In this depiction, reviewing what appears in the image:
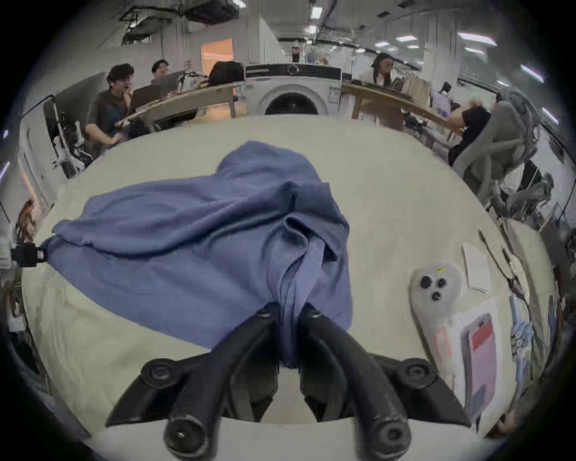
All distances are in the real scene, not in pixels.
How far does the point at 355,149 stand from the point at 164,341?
1.721 ft

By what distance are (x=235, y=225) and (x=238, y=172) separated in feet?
0.367

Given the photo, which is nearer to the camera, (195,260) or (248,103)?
(195,260)

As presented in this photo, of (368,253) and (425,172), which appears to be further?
(425,172)

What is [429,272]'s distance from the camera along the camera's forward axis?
143mm

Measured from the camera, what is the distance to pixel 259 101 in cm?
85.7

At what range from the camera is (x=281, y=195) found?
6.97 inches

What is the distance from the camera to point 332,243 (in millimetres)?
167

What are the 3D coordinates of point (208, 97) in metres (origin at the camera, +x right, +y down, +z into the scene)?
(-0.473, -0.797, 0.740)

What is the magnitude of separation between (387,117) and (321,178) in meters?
1.731

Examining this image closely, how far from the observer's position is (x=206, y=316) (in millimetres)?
131

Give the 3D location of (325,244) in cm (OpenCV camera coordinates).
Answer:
(3.7, 1.3, 16.3)

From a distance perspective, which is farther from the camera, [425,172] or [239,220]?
[425,172]

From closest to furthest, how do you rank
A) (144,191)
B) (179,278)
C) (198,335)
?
1. (198,335)
2. (179,278)
3. (144,191)

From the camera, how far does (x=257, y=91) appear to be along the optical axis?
801 mm

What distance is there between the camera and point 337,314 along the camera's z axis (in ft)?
0.441

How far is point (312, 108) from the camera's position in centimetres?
89.7

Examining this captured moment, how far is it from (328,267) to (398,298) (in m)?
0.094

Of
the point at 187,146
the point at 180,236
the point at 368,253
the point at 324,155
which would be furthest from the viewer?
the point at 187,146

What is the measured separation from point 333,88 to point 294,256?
110.3 centimetres

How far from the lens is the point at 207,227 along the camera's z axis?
0.570ft

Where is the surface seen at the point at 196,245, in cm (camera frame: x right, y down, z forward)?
(-10.3, 1.6, 17.3)

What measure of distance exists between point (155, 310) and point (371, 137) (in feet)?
2.307
